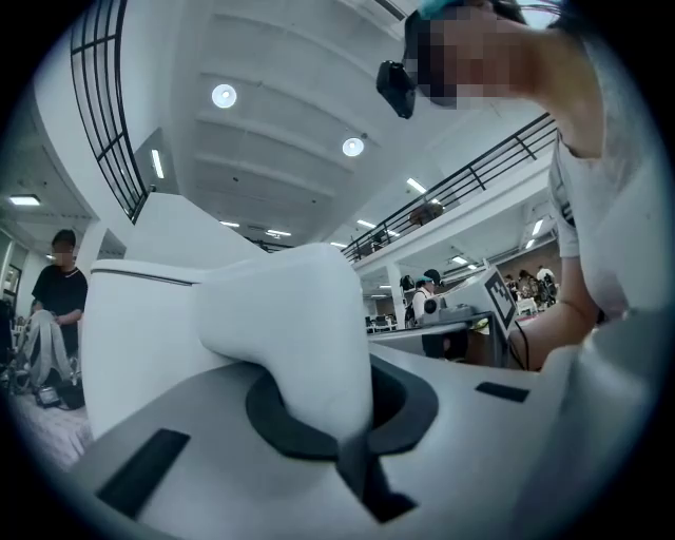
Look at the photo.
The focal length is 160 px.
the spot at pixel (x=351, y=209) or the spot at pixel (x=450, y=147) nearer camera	The spot at pixel (x=450, y=147).
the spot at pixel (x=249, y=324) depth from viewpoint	0.08 m.
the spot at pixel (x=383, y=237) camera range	4.70 m.
